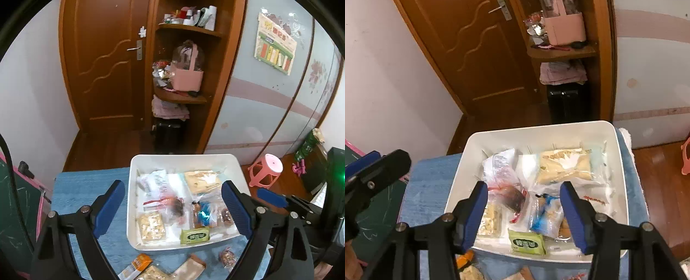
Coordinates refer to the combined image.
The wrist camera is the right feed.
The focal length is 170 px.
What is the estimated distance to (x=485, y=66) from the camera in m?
1.277

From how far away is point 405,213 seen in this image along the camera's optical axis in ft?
1.321

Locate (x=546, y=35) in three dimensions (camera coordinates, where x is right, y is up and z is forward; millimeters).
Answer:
(143, 534, 729)

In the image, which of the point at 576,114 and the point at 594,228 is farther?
the point at 576,114

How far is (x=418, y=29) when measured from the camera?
981mm

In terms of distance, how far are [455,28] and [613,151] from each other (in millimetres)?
1311

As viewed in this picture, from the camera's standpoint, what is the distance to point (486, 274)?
0.251 meters

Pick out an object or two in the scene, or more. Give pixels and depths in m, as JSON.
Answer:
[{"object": "green packet", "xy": [527, 244], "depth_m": 0.233}, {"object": "blue packet", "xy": [545, 215], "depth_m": 0.247}]

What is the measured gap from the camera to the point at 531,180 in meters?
0.353

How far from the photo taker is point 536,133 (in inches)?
13.57

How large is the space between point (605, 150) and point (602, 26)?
1.404 ft

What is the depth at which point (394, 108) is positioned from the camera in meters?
0.910

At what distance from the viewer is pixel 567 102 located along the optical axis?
0.977 metres

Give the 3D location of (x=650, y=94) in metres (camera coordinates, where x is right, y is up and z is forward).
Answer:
(0.636, 0.223, 0.598)

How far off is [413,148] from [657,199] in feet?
5.451

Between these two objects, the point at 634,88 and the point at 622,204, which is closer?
the point at 622,204

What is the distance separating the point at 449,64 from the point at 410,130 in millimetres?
656

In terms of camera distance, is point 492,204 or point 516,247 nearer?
point 516,247
